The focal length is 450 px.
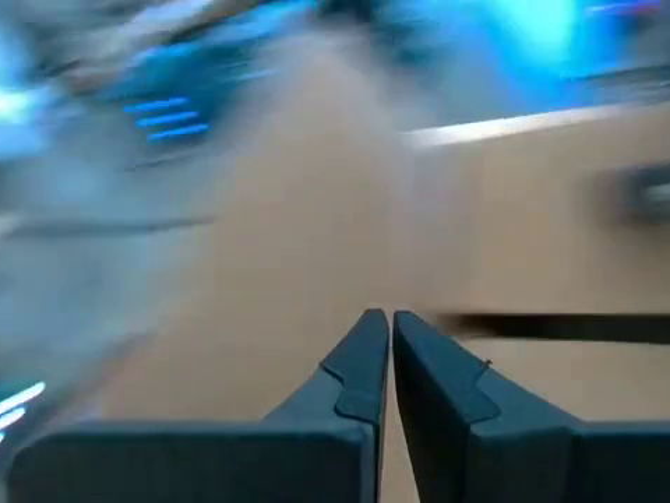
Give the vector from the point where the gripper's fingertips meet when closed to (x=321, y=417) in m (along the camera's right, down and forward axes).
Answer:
(-0.016, 0.001, -0.051)

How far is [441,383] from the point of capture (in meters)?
0.068

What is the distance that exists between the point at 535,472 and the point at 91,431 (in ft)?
0.126

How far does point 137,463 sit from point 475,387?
48 mm

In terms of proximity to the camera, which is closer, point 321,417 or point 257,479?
point 257,479

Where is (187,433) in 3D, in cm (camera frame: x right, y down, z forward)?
(-1.1, 1.4, 3.4)

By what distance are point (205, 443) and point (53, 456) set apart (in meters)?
0.012

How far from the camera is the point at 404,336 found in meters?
0.088

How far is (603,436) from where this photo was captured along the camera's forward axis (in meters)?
0.034

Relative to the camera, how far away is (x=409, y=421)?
85mm

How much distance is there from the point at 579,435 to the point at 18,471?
0.044 meters

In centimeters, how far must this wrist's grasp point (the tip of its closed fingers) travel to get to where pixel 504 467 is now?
6.2

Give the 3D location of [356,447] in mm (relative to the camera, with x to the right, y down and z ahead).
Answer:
(2, 15, 34)

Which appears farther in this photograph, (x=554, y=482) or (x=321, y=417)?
(x=321, y=417)

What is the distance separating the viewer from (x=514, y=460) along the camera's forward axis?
45mm

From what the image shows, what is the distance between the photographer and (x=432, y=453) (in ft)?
0.236

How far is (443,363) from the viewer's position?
75mm

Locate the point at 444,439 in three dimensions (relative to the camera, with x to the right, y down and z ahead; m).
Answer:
(0.016, 0.028, 0.066)

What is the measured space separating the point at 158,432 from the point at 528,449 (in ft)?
0.109

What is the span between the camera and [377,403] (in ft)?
0.207

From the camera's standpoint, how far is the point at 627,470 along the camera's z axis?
0.112 feet
